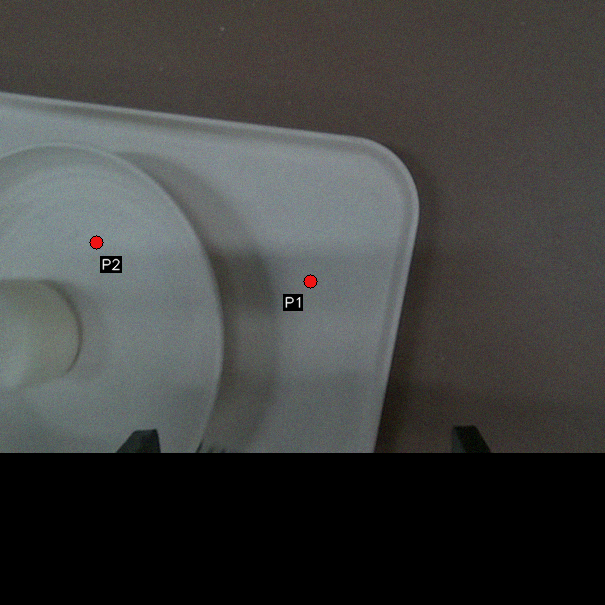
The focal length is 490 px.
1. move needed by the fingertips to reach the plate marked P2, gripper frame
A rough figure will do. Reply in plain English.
Roughly 12 cm left, 6 cm up and 12 cm forward.
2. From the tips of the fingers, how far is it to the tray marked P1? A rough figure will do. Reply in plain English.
It's 9 cm.
